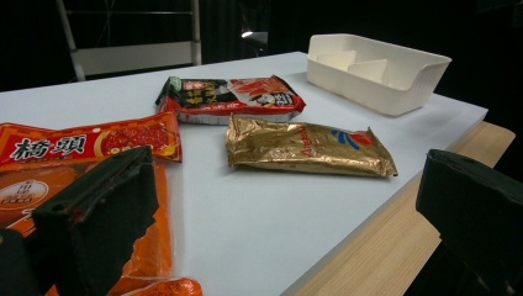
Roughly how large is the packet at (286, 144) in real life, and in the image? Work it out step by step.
True span ≈ 19.2 cm
Edges: (226, 140), (389, 153)
Span in the image = sqrt((389 - 226)^2 + (153 - 140)^2) = 164 px
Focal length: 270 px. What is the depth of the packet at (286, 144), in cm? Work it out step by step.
Distance from the camera = focal length * true span / span in the image = 270 * 19.2 / 164 = 31.6 cm
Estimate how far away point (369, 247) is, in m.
0.245
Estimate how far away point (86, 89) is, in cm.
44.8
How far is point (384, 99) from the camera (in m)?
0.443
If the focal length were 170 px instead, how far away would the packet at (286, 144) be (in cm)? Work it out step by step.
Distance from the camera = focal length * true span / span in the image = 170 * 19.2 / 164 = 19.9 cm
